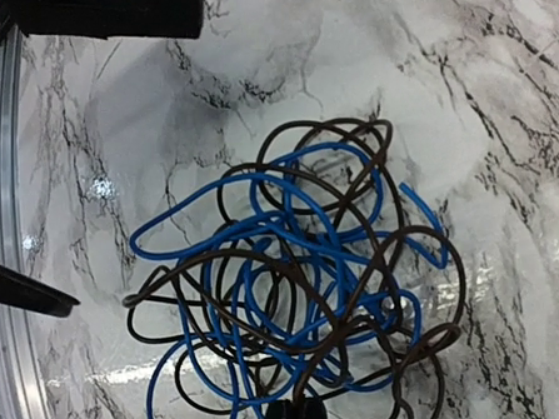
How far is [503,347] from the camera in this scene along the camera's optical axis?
4.34 inches

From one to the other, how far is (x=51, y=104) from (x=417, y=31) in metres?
0.24

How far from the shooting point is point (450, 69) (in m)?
0.13

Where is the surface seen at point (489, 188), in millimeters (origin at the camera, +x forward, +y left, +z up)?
(118, -62, 6)

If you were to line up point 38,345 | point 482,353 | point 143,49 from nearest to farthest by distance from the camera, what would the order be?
point 482,353, point 143,49, point 38,345

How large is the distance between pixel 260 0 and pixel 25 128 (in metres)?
0.21

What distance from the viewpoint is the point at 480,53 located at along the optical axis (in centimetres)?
12.2

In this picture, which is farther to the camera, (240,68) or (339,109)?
(240,68)

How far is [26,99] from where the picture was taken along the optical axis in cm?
28.8

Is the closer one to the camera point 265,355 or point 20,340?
point 265,355

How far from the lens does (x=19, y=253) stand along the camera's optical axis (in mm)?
265

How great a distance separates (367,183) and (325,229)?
21 mm

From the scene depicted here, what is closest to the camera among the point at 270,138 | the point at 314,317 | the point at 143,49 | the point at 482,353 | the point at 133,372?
the point at 482,353

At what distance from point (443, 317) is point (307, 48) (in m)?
0.11

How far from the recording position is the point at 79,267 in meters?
0.22

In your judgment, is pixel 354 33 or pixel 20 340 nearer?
pixel 354 33

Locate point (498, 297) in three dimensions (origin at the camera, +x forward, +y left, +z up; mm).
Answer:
(113, -64, -26)

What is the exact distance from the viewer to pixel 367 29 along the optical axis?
144 millimetres

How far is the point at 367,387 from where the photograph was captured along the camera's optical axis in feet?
0.42

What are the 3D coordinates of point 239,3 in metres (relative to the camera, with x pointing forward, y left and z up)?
(0.178, 0.018, 0.092)

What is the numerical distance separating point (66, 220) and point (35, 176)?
0.190 ft

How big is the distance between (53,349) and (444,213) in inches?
9.19

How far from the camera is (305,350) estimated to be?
125 millimetres
